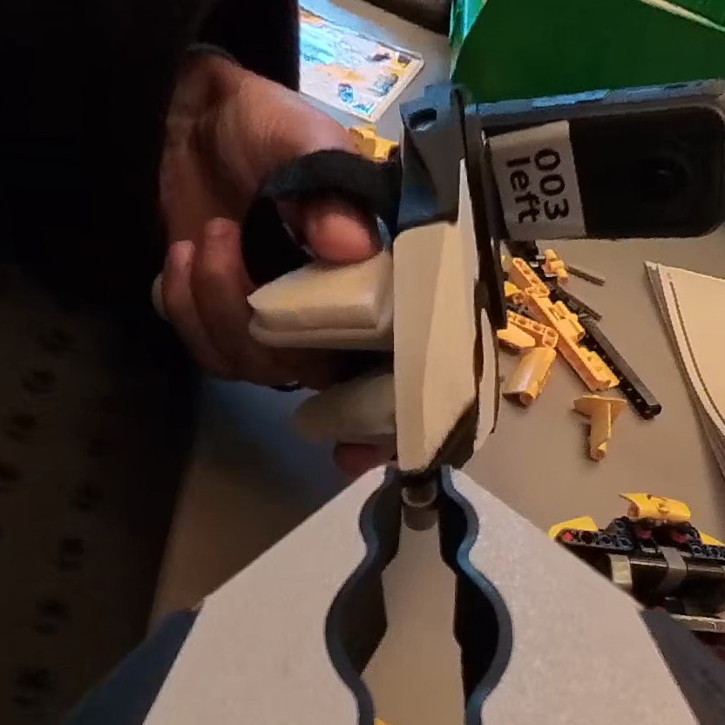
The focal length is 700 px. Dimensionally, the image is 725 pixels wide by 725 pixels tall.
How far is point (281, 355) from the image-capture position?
237 millimetres

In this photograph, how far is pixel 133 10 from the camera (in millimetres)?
271

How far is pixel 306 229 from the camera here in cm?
19.5

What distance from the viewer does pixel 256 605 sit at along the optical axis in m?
0.093

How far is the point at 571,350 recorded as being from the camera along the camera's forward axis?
0.362 metres

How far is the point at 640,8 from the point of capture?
45.6cm

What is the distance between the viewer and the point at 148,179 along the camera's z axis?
0.909 feet

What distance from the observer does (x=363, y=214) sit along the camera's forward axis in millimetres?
194
